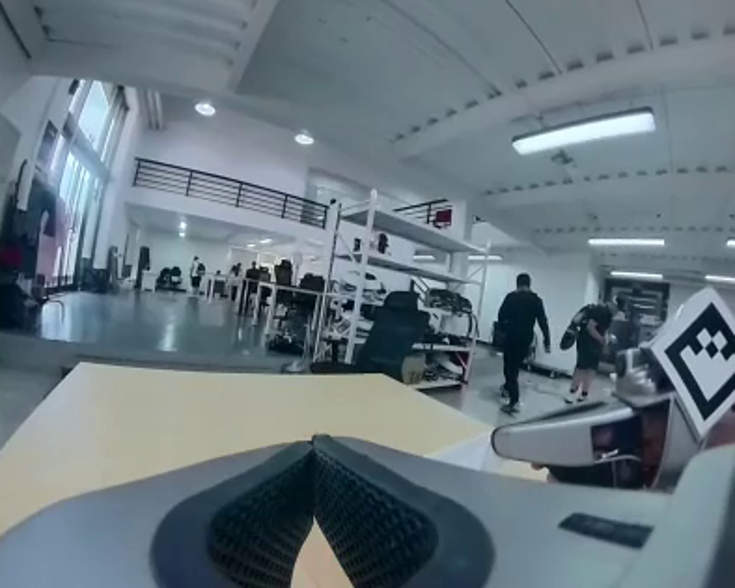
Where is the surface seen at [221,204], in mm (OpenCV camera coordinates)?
(-2378, -1536, 4144)

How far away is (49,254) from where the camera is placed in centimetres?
160.6

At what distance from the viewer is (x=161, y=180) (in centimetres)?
374.0

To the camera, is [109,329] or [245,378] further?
[109,329]

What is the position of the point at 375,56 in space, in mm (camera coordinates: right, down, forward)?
(139, -1757, 1777)

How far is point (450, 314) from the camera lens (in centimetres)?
315.3

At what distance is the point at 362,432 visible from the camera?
1.862ft

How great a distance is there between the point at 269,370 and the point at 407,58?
2817mm

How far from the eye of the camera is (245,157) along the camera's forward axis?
4.25m

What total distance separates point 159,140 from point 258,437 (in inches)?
206.89

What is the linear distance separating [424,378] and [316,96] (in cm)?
305.6

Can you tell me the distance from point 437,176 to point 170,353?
3.59 meters

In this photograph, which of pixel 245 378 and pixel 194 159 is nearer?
pixel 245 378

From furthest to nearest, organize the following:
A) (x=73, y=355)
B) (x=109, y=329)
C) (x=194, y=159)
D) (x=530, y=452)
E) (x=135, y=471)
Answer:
(x=194, y=159) → (x=109, y=329) → (x=73, y=355) → (x=135, y=471) → (x=530, y=452)

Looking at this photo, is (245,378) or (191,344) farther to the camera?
(191,344)

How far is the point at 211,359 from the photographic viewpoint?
2131 mm

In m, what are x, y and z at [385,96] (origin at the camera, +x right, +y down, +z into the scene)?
(0.217, -1.732, 2.234)

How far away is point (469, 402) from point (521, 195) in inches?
112.61

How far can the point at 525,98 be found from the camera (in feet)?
6.15

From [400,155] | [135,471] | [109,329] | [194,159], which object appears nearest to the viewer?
[135,471]

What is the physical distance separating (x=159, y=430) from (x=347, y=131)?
3015 mm

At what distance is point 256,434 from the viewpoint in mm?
451

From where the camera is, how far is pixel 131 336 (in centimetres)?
194.4
